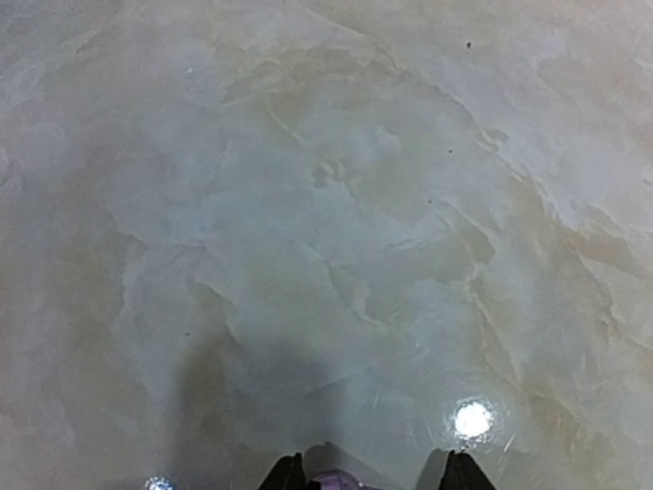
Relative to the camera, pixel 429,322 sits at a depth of 110 mm.
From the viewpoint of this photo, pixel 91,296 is 120 mm away.
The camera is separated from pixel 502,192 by 122 mm.
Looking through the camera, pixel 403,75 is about 140 mm away.
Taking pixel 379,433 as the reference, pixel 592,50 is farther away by 40 mm.
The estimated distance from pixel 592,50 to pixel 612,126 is 36 mm.
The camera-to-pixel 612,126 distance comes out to 127 mm.
